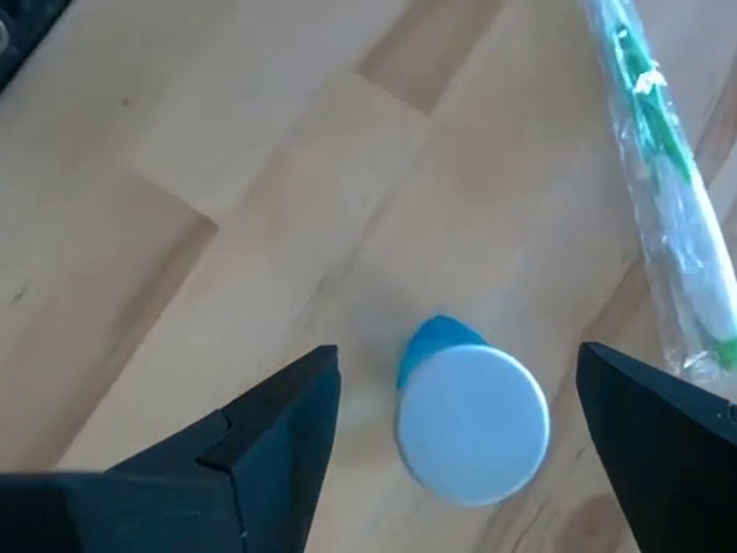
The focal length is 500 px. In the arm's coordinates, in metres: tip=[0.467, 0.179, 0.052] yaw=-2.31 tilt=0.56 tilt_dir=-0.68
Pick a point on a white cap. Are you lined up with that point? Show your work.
White cap: at (472, 423)
Spot straight below the gripper: (467, 360)
Error right in the picture ≈ -0.002 m
Error up in the picture ≈ -0.010 m
Picture right, in the arm's axes = (cos(yaw), sin(yaw)) = (cos(-2.31), sin(-2.31)) = (-0.674, -0.739)
Picture up, in the arm's axes = (-sin(yaw), cos(yaw)) = (0.739, -0.674)
Move = error right × picture right + error up × picture up = -0.002 × (-0.674, -0.739) + (-0.010) × (0.739, -0.674) = (-0.006, 0.008) m
New position = tip + move = (0.467, 0.179) + (-0.006, 0.008) = (0.461, 0.187) m
Length of the move = √((-0.006)² + 0.008²) = 0.010 m
Lined up (within 0.02 m)? 0.010 < 0.02, so yes
